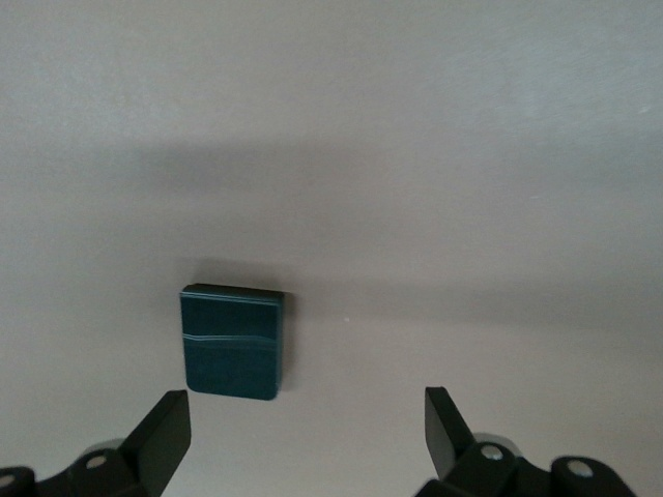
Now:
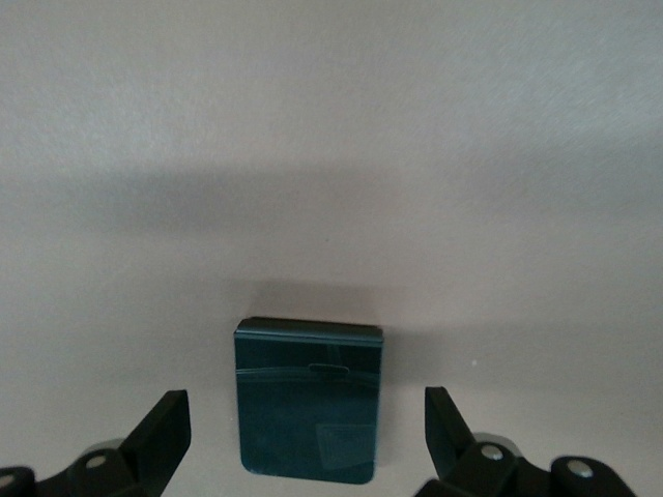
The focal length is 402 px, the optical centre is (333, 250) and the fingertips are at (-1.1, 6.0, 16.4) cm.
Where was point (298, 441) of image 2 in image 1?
[226, 370]
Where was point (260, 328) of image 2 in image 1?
[201, 291]
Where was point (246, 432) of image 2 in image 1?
[190, 364]
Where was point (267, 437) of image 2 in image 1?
[205, 367]
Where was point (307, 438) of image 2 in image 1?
[231, 368]
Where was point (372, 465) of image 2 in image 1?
[275, 386]
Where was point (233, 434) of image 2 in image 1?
[181, 366]
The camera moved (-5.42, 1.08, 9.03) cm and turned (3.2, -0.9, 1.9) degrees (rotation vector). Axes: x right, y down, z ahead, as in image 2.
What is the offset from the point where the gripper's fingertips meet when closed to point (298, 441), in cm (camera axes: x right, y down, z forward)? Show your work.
Match in image 1: (226, 370)
Lens distortion: small
Without the rotation = (226, 370) rotated by (-3.2, 0.9, -1.9) degrees = (235, 398)
Shift in x = 235 - 298 = -63 px
Pixels from centre = 235 - 333 = -98 px
Depth = (focal length · move right - pixels from centre · move ahead) / shift = (402 · (-5.42) - (-98) · 9.03) / (-63) = (-2178.84 - (-884.94)) / (-63) = -1293.9 / (-63) = 20.5 cm
Right of the camera = (x - centre x) · depth / focal length = (298 - 333) · 20.5 / 402 = -1.8 cm
Down from the camera = (y - centre y) · depth / focal length = (441 - 250) · 20.5 / 402 = 9.7 cm
Offset = (right, down, depth) - fingertips = (-1.8, 9.7, 20.5) - (-1.1, 6.0, 16.4) = (-0.7, 3.7, 4.1) cm
Would closing now pinch that exact spot? no
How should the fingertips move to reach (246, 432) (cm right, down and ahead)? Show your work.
Match in image 1: (190, 364)
Lens distortion: small
Without the rotation = (190, 364) rotated by (-3.2, 0.9, -1.9) degrees = (199, 393)
Shift in x = 199 - 246 = -47 px
Pixels from centre = 199 - 333 = -134 px
Depth = (focal length · move right - pixels from centre · move ahead) / shift = (402 · (-5.42) - (-134) · 9.03) / (-47) = (-2178.84 - (-1210.02)) / (-47) = -968.82 / (-47) = 20.6 cm
Right of the camera = (x - centre x) · depth / focal length = (246 - 333) · 20.6 / 402 = -4.5 cm
Down from the camera = (y - centre y) · depth / focal length = (432 - 250) · 20.6 / 402 = 9.3 cm
Offset = (right, down, depth) - fingertips = (-4.5, 9.3, 20.6) - (-1.1, 6.0, 16.4) = (-3.4, 3.3, 4.2) cm
Would closing now pinch that exact spot? no
